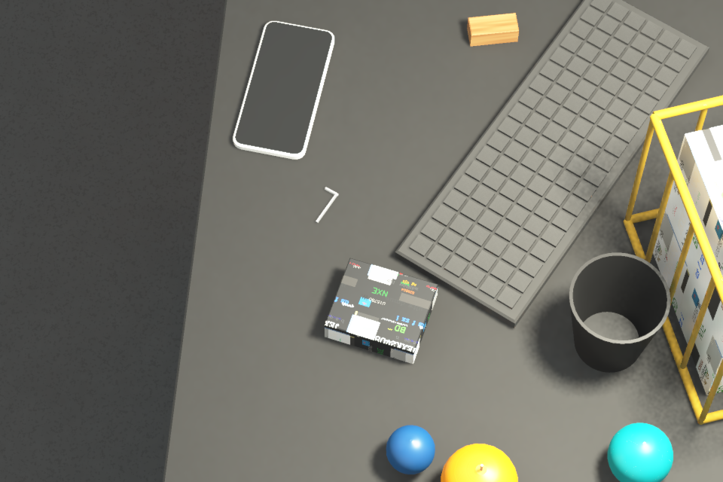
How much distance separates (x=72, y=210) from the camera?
106.85 inches

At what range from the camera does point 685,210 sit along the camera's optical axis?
176.9 centimetres

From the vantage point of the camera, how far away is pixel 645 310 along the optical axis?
1.84m

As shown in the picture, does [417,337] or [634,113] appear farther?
[634,113]

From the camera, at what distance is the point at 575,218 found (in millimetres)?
1902

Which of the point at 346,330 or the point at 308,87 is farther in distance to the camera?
the point at 308,87

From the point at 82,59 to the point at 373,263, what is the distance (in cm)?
104.1

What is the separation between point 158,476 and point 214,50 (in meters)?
0.62

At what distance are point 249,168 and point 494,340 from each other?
288 millimetres

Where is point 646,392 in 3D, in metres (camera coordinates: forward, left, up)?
(1.841, -0.255, -0.135)

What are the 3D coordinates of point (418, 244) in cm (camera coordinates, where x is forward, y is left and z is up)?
(188.9, -5.2, -0.3)

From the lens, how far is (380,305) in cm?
184.9

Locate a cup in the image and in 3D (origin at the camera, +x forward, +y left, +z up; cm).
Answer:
[616,309], at (186.8, -23.2, -6.3)

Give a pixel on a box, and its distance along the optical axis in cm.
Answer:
[381,310], 184.6 cm

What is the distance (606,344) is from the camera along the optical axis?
177.2 centimetres

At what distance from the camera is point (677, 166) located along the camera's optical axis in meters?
1.72

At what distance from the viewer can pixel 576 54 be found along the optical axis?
1989 millimetres

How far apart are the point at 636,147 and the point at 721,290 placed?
0.996 feet
